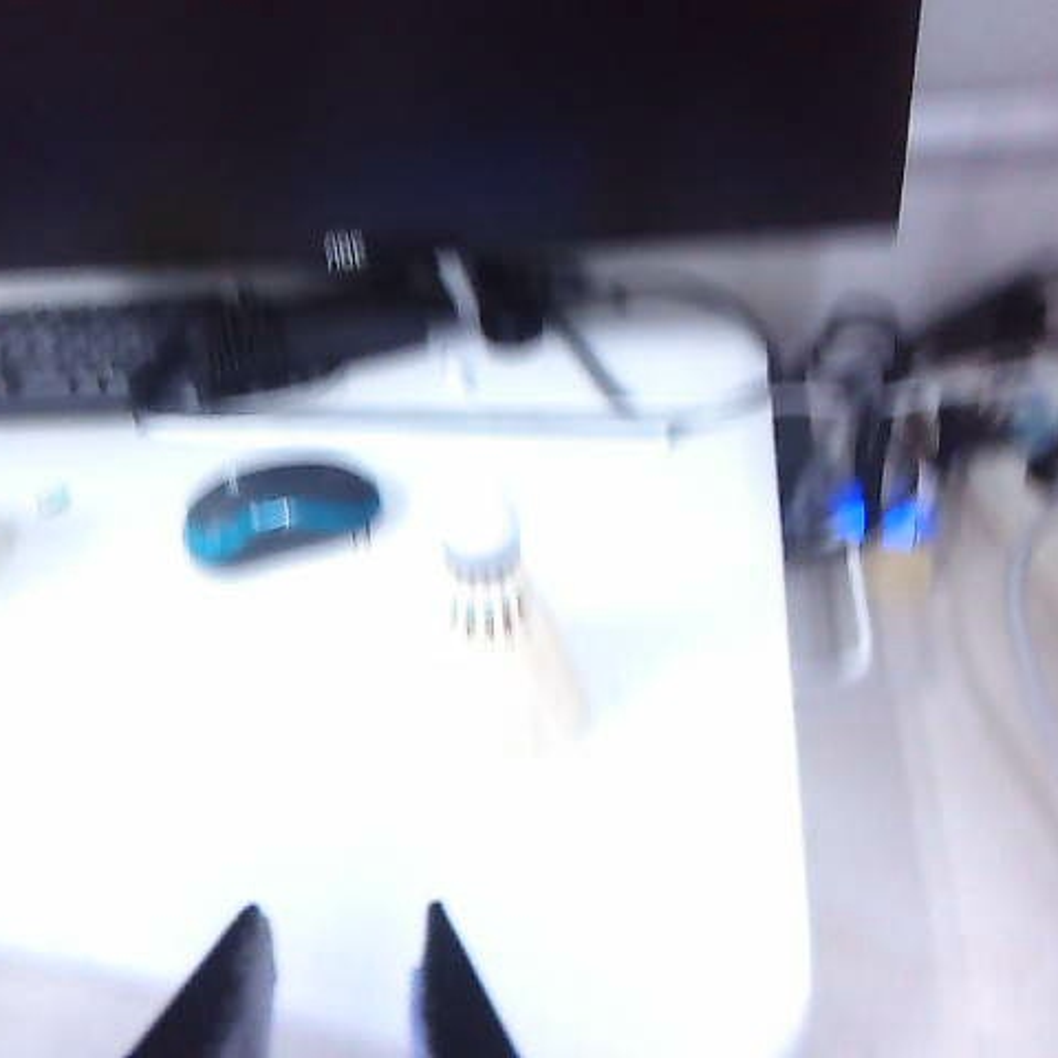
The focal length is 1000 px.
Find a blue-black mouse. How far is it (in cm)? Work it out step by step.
Position in the image: (263, 512)
Edge pixels: (185, 532), (374, 486)
Size in pixels = √((374 − 185)² + (532 − 486)²) = 195 px
True size ≈ 9.2 cm
Depth = focal length × true size ÷ size in pixels = 1000 × 9.2 ÷ 195 = 47.2 cm
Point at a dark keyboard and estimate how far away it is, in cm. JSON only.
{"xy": [47, 362], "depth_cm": 63.1}
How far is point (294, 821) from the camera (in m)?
0.361
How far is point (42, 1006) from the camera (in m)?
0.382
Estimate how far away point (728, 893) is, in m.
0.315
